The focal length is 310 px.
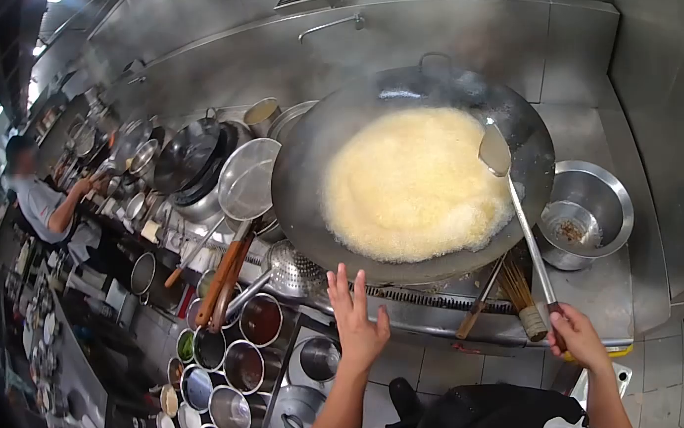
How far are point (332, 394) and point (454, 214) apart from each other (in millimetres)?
487

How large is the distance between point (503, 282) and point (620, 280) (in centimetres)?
35.6

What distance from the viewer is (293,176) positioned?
29.75 inches

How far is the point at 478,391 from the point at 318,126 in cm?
69.3

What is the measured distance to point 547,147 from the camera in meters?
0.58

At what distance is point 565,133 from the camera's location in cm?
87.9

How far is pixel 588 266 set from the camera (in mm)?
624

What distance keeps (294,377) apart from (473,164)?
1165 millimetres

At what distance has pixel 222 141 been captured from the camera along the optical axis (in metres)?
1.30

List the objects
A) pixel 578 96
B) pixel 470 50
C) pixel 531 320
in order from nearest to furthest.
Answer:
1. pixel 531 320
2. pixel 470 50
3. pixel 578 96

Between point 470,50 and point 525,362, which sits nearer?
point 470,50

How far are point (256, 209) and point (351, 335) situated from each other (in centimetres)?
57.5

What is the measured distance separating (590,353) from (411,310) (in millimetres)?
481

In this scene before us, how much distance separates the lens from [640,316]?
46.5 centimetres

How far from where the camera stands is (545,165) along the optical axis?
0.57 meters

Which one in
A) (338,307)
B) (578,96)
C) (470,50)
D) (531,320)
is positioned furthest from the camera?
(578,96)

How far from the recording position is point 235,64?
154.6cm

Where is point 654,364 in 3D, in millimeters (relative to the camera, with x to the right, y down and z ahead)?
(1482, 887, 791)

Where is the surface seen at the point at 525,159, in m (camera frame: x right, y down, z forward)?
(0.457, -0.131, 0.660)

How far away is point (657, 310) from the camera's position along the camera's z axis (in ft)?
1.31

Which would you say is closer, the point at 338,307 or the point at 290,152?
the point at 338,307

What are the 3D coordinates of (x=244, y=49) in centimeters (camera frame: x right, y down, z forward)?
(-57.9, -84.5, 142.6)

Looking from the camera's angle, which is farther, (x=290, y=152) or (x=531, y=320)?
(x=290, y=152)
